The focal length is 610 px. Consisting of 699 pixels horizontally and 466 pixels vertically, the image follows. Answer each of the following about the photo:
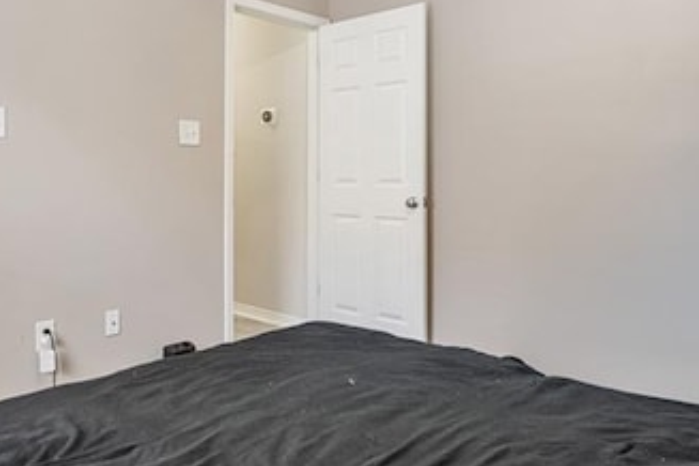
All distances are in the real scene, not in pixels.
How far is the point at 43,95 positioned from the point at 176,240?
0.98 meters

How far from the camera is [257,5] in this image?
334 centimetres

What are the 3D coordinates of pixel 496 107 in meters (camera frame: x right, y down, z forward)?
(0.73, -0.65, 3.25)

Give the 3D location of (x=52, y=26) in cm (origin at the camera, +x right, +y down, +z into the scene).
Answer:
(-128, -89, 242)

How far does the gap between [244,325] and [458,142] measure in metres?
1.98

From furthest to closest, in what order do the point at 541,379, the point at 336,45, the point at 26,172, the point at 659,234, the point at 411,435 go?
the point at 336,45
the point at 659,234
the point at 26,172
the point at 541,379
the point at 411,435

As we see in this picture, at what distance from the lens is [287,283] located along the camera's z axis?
4.31 metres

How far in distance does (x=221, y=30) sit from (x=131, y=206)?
3.55 feet

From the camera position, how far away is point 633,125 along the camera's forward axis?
9.47ft

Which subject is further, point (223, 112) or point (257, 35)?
point (257, 35)

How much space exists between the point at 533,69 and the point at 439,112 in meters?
0.53

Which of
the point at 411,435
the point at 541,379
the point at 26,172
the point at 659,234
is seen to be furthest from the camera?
the point at 659,234

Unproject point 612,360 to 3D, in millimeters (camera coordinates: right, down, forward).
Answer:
(1141, 549, 3029)

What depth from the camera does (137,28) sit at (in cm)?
276

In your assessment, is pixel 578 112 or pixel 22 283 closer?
pixel 22 283

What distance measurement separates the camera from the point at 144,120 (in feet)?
9.29

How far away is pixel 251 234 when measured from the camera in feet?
14.9

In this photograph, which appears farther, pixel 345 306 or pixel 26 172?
pixel 345 306

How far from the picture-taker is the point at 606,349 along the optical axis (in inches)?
120

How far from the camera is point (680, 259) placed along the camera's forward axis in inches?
111

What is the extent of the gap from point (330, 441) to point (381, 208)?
252cm

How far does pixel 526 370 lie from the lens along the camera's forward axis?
5.26ft

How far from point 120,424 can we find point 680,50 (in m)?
2.67
